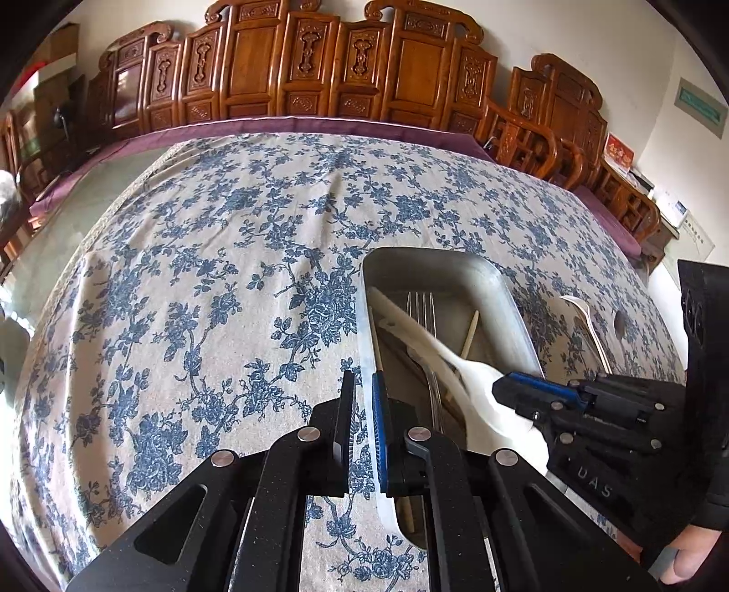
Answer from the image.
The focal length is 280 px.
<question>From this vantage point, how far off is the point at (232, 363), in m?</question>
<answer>around 0.197 meters</answer>
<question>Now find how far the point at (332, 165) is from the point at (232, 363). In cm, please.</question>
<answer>around 34.2 centimeters</answer>
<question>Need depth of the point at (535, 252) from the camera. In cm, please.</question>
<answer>around 35.2 centimeters</answer>
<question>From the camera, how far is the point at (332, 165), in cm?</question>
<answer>around 40.2 centimeters</answer>
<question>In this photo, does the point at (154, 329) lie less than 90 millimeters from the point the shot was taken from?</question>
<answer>no</answer>
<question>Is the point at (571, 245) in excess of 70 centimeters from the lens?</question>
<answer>no</answer>
